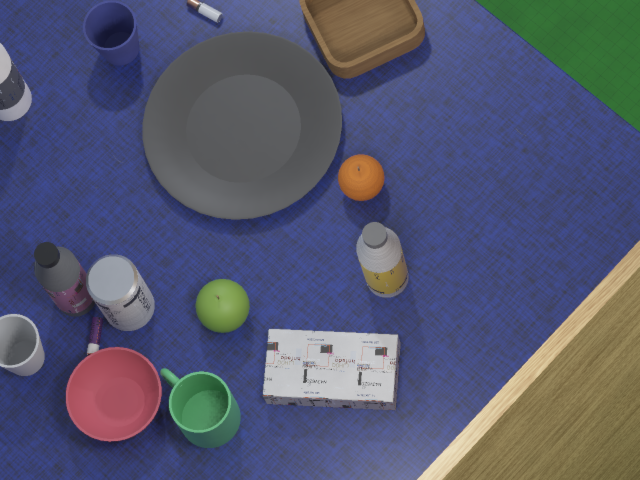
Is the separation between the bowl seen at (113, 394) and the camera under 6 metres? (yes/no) Yes.
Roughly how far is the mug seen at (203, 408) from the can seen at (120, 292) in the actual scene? 0.19 metres.
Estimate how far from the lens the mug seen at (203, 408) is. 3.04 metres.
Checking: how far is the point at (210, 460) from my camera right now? 3.02 metres.
